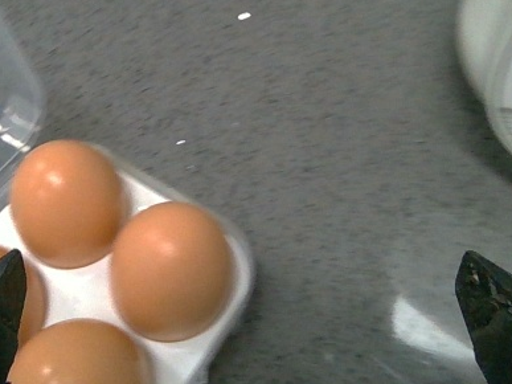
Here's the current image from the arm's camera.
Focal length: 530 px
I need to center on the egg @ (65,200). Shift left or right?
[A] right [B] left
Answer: B
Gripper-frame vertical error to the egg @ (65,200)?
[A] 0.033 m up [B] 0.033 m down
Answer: B
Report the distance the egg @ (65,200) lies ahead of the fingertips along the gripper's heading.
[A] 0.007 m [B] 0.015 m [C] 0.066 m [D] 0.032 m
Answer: C
